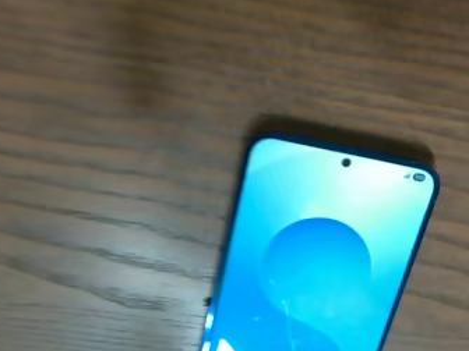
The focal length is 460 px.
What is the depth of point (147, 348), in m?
0.203
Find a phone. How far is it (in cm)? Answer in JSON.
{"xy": [334, 202], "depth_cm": 17.2}
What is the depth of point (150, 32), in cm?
16.1
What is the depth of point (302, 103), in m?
0.169
